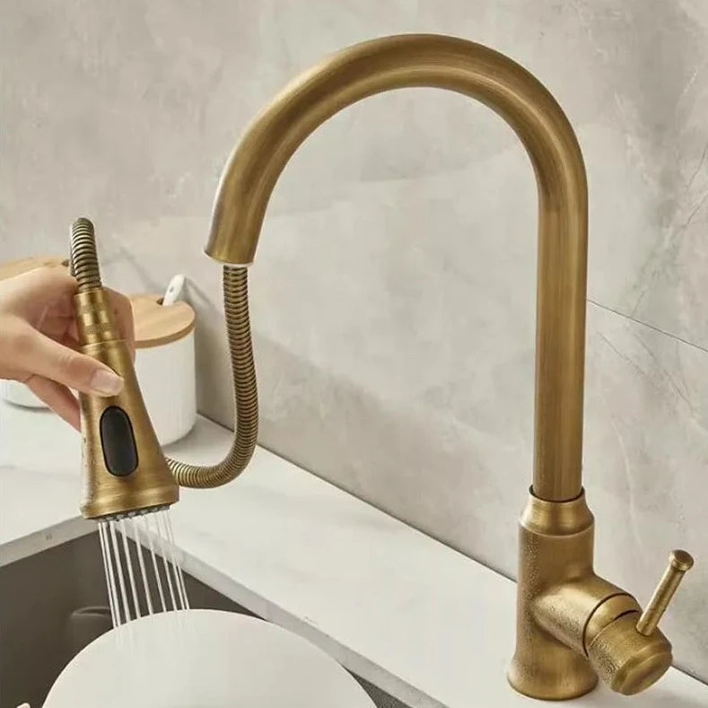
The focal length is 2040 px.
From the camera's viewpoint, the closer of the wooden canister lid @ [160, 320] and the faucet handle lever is the faucet handle lever.
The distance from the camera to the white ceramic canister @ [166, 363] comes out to 1.7 meters.
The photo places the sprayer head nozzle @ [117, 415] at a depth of 1.2 meters.
